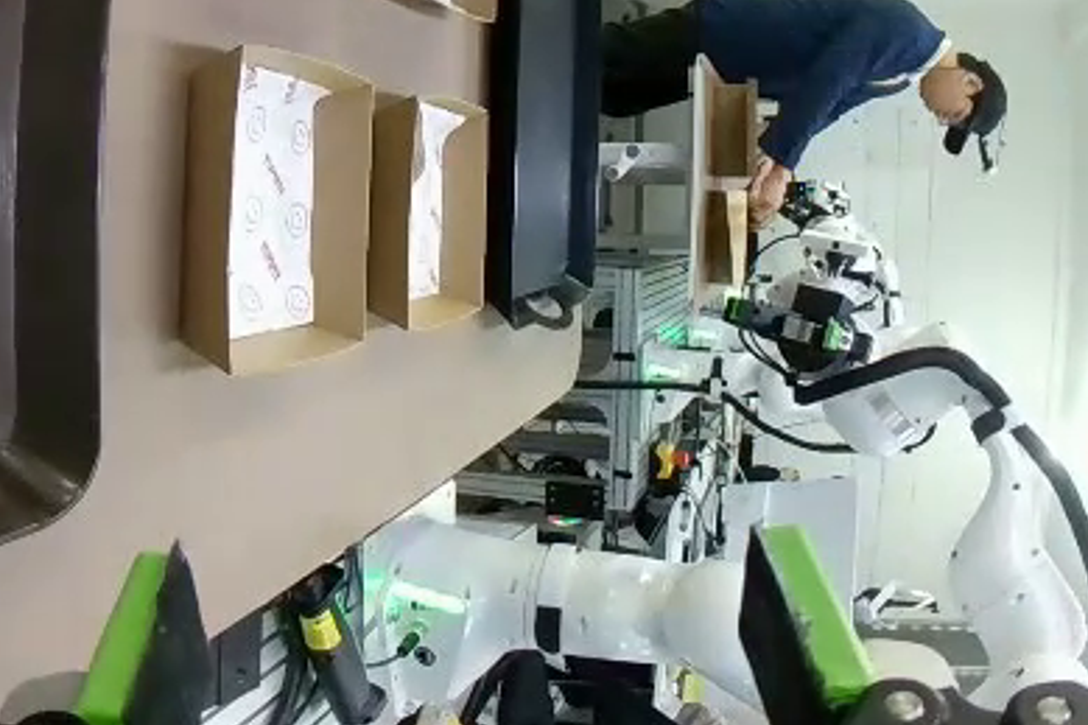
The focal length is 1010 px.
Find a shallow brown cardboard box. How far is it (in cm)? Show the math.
Location: (342, 113)
Edges: (271, 372), (282, 50)
Apparent size = sqrt((282 - 271)**2 + (372 - 50)**2) = 322 px
Real size ~ 15.6 cm
Distance from the camera = focal length * real size / apparent size = 1010 * 15.6 / 322 = 48.9 cm
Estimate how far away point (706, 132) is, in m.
2.446
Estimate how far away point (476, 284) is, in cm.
78.9
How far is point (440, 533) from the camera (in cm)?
102.8
